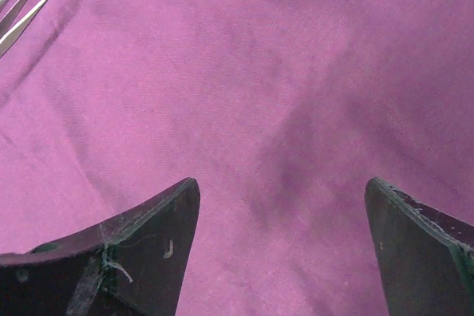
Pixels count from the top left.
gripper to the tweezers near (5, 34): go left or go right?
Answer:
left
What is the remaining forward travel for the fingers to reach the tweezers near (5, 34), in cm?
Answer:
15.3 cm
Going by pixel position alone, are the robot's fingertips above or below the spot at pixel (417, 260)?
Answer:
above
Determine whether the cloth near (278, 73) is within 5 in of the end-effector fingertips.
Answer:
yes
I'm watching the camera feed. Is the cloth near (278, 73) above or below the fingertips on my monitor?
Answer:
above
